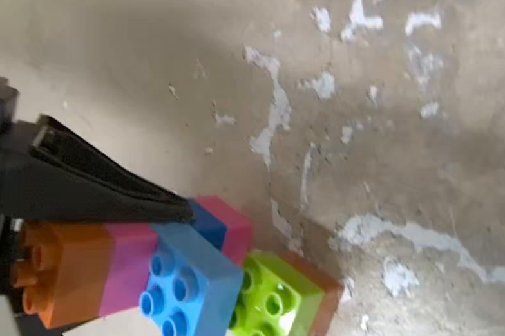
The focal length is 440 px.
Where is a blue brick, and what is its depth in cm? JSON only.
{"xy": [189, 298], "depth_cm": 15.8}
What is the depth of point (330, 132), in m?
0.218
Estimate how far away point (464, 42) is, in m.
0.186
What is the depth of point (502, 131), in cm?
17.2
